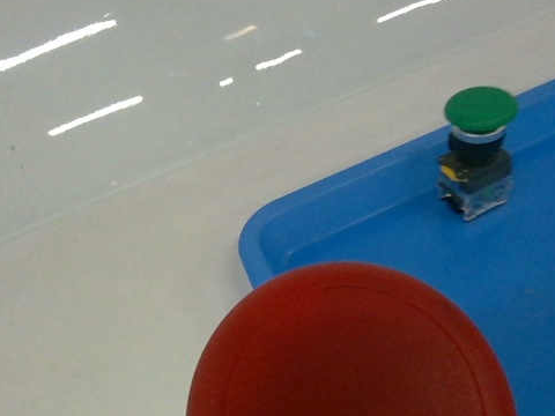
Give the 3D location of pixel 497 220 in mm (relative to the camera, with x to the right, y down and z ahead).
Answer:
(141, 8, 295)

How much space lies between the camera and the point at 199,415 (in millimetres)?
65

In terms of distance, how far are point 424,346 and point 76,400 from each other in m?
0.274

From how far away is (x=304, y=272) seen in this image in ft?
0.242

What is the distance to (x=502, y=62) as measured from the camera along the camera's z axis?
43.0 cm

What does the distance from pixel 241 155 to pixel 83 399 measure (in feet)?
0.774

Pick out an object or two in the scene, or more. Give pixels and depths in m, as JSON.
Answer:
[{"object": "red cap", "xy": [353, 393], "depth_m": 0.062}]

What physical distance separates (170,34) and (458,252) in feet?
0.981

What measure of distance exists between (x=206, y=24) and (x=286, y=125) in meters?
0.111

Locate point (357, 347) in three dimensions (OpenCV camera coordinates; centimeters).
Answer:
(1.2, 2.0, 6.6)

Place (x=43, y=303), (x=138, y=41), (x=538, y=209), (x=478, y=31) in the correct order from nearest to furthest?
(x=538, y=209), (x=43, y=303), (x=138, y=41), (x=478, y=31)

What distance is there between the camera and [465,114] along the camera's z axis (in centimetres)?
26.0

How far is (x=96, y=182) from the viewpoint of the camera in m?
0.434

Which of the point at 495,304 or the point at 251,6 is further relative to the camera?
the point at 251,6

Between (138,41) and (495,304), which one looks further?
(138,41)

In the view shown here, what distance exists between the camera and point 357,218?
0.322 meters

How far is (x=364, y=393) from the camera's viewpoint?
2.45 inches

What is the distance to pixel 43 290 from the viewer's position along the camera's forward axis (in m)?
0.357
